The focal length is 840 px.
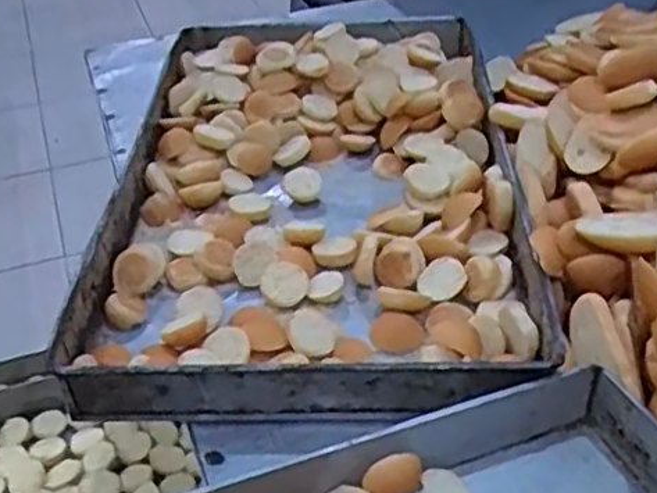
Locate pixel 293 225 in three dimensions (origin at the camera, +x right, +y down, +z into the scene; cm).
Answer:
(-3.3, -2.0, 79.0)

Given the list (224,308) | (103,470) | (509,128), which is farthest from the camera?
(103,470)

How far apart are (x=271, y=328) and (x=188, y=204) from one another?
224 millimetres

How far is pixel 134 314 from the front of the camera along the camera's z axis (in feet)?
2.318

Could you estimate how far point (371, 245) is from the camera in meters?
0.732

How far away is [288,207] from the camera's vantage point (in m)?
0.830

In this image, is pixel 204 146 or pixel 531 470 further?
pixel 204 146

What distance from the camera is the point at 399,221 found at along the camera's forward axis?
2.500 feet

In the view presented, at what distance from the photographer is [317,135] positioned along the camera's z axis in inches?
35.77

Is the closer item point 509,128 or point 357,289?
point 357,289

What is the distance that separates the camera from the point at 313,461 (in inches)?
20.78

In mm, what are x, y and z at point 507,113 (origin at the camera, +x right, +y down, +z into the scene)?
(172, -128, 807)

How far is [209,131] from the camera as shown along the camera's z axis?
89.1cm

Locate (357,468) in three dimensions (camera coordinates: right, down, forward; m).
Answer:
(0.019, 0.143, 0.540)

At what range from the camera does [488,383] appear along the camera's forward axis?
575 millimetres

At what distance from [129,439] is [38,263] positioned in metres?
0.964

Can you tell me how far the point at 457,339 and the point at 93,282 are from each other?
30.4 centimetres

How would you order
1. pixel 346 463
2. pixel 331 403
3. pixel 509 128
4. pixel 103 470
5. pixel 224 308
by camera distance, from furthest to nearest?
pixel 103 470 → pixel 509 128 → pixel 224 308 → pixel 331 403 → pixel 346 463

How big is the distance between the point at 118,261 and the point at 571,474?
0.410m

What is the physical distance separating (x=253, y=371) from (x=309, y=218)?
25.3 cm

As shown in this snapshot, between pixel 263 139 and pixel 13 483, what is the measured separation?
0.478 metres

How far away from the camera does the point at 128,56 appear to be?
44.17 inches

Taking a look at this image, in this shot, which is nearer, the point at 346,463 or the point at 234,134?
the point at 346,463
